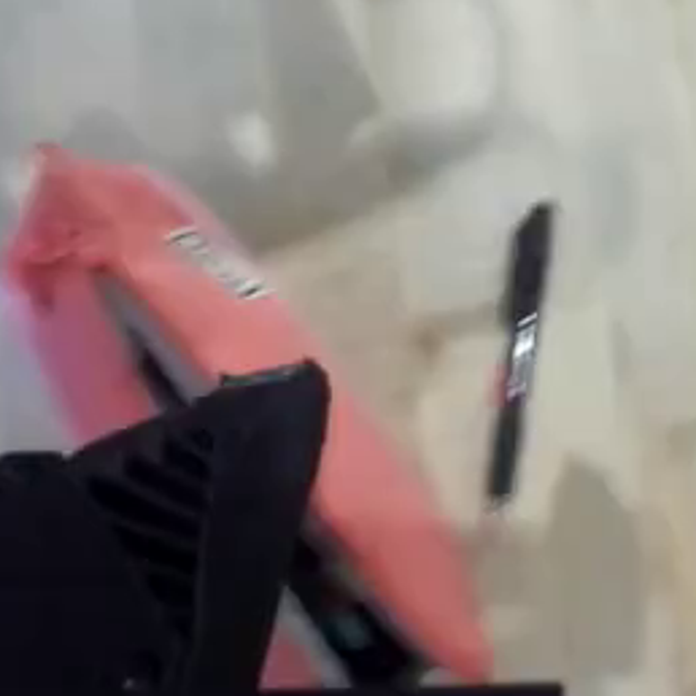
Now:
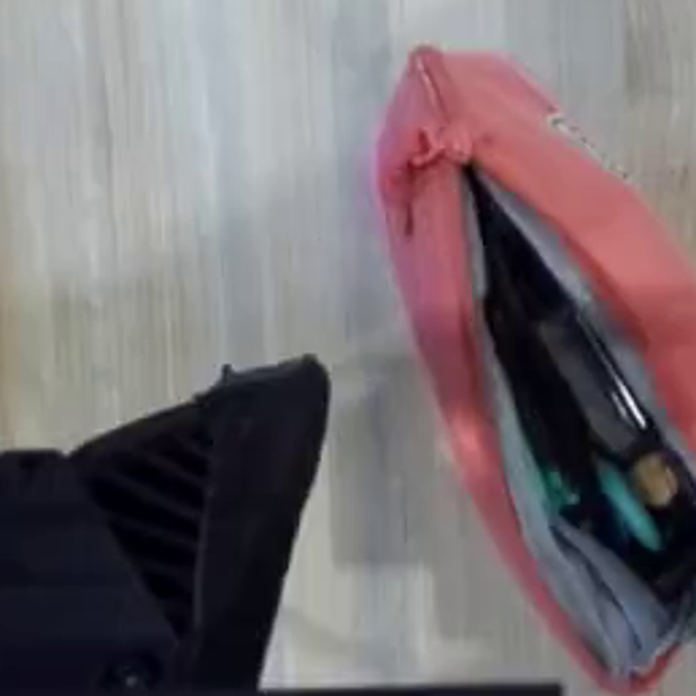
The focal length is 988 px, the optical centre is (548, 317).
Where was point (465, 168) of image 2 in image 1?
[100, 269]
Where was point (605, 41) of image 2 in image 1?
[257, 160]
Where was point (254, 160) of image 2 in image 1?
out of view
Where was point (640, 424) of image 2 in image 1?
[317, 520]
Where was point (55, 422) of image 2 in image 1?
out of view
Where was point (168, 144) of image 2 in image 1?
out of view
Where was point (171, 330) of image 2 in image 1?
out of view
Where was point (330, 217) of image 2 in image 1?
out of view
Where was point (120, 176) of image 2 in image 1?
out of view
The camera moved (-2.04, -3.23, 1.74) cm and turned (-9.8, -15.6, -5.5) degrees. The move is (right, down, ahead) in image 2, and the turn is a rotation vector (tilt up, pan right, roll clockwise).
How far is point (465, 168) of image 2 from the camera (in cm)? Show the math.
Same point in image 1: (100, 269)
Lens distortion: small
With the camera's turn undone = (100, 269) rotated by (9.8, 15.6, 5.5) degrees = (402, 78)
Disparity in y = 78 - 168 = -90 px
Pixels from centre = 78 - 317 = -239 px
Depth = (focal length × move down - pixels from centre × move ahead) / disparity = (988 × (-3.23) - (-239) × 1.74) / (-90) = (-3191.24 - (-415.86)) / (-90) = -2775.38 / (-90) = 30.8 cm
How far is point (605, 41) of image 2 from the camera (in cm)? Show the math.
Same point in image 1: (257, 160)
Lens distortion: small
With the camera's turn undone = (257, 160) rotated by (9.8, 15.6, 5.5) degrees = (552, -25)
Disparity in y = -25 - 41 = -66 px
Pixels from centre = -25 - 317 = -342 px
Depth = (focal length × move down - pixels from centre × move ahead) / disparity = (988 × (-3.23) - (-342) × 1.74) / (-66) = (-3191.24 - (-595.08)) / (-66) = -2596.16 / (-66) = 39.3 cm
